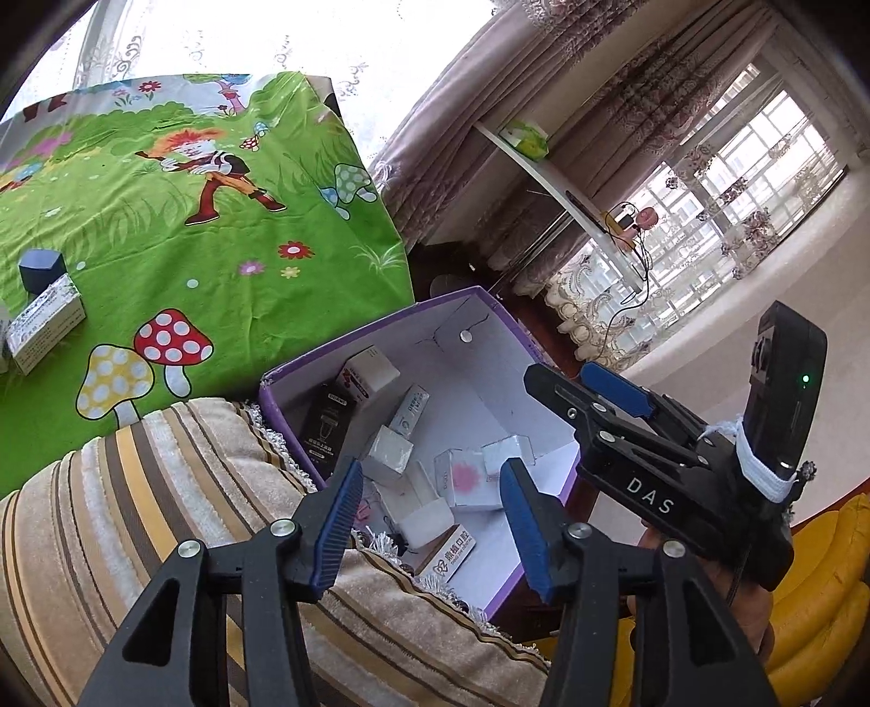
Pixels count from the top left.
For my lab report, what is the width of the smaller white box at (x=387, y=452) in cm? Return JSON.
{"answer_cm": 4.2}
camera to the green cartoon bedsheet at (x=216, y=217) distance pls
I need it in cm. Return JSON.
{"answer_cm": 25.9}
